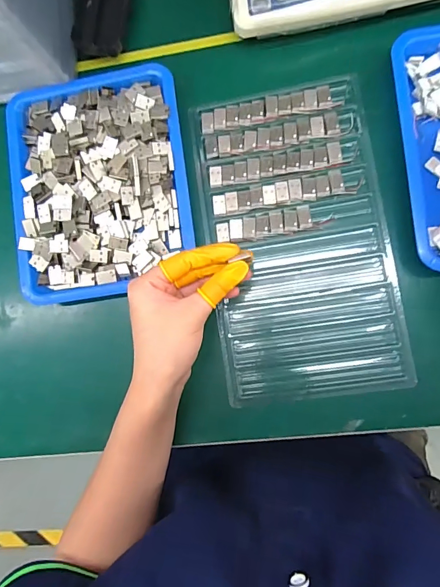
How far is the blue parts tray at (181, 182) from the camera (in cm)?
37.6
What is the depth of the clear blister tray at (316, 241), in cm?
36.0
